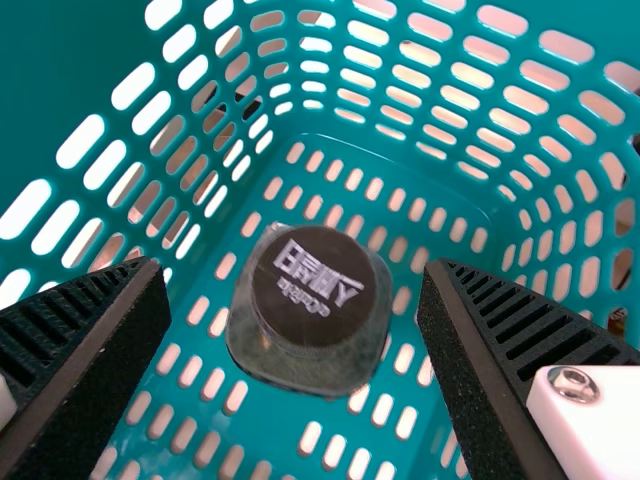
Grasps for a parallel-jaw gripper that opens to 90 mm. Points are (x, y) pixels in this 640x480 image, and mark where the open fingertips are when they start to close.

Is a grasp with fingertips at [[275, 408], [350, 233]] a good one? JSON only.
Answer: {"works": true}

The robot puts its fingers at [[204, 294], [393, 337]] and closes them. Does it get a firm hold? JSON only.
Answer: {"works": true}

